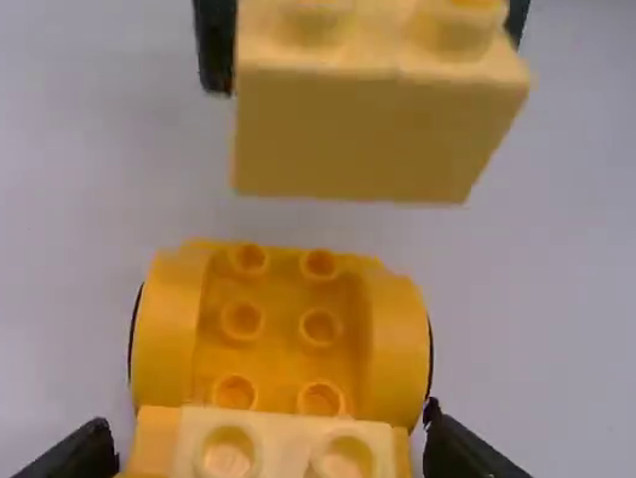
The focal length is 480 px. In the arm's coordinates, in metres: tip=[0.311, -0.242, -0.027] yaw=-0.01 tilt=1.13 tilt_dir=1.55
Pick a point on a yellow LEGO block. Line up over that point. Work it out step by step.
Yellow LEGO block: pixel (383, 86)
Spot straight below the gripper: (270, 442)
Offset right in the picture ≈ 0.011 m
Offset up in the picture ≈ 0.014 m
Picture right, in the arm's axes = (cos(yaw), sin(yaw)) = (cos(-0.01), sin(-0.01)) = (1.000, -0.010)
Picture up, in the arm's axes = (-sin(yaw), cos(yaw)) = (0.010, 1.000)
Move = offset right * picture right + offset up * picture up = 0.011 * (1.000, -0.010) + 0.014 * (0.010, 1.000) = (0.011, 0.014) m
Target = tip + move = (0.311, -0.242) + (0.011, 0.014) = (0.322, -0.228) m
Length of the move = sqrt(0.011^2 + 0.014^2) = 0.018 m
Lined up already (within 0.02 m)? 0.018 < 0.02, so yes
